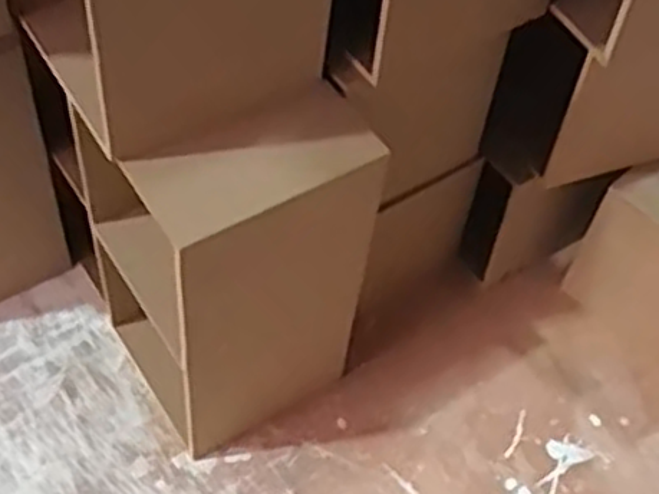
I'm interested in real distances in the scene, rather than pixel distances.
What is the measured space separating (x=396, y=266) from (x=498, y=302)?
0.244 ft

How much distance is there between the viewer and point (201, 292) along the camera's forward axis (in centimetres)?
41.1

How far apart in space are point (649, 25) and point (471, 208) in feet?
0.615

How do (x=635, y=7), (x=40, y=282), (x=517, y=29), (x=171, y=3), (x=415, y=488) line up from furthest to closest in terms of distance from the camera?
1. (x=40, y=282)
2. (x=415, y=488)
3. (x=517, y=29)
4. (x=635, y=7)
5. (x=171, y=3)

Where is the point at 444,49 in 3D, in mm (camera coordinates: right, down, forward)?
(56, -96, 449)

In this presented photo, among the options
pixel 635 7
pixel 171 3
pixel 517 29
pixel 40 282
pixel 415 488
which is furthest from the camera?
pixel 40 282

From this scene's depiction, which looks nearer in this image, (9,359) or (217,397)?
(217,397)

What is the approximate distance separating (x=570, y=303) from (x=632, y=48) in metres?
0.228

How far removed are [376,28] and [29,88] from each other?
19.8 cm

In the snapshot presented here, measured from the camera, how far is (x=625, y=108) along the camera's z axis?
50.1 centimetres

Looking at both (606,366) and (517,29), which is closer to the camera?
(517,29)

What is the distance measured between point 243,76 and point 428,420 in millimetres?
278

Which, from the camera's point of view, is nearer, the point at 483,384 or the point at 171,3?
the point at 171,3

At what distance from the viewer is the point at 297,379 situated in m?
0.553

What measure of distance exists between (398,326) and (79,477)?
0.731ft

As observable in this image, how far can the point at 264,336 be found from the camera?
0.488 metres

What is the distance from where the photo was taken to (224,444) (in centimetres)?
55.6

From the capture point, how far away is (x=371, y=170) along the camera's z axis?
41.6 cm

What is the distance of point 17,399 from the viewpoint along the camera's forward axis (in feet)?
1.863

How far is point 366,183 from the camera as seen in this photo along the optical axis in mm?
425

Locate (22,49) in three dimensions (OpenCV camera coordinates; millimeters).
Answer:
(-155, -100, 459)

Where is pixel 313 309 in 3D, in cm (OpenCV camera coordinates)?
(-0.9, 3.4, 49.8)

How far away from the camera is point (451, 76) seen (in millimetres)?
472
